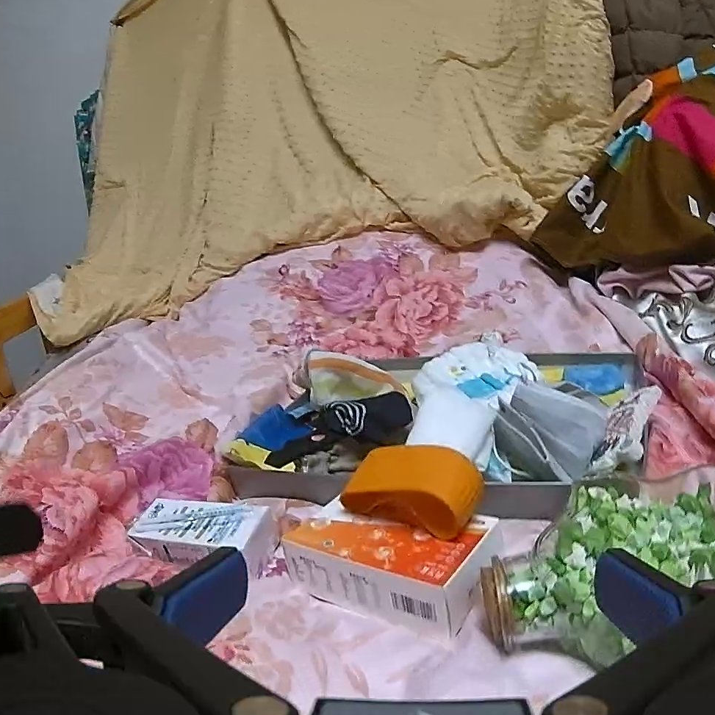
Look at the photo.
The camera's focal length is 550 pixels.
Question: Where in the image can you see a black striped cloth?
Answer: (364, 418)

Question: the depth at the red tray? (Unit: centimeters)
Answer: I can't see the red tray here.

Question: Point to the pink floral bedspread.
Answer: (158, 381)

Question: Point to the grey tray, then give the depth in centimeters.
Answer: (297, 486), 44 centimeters

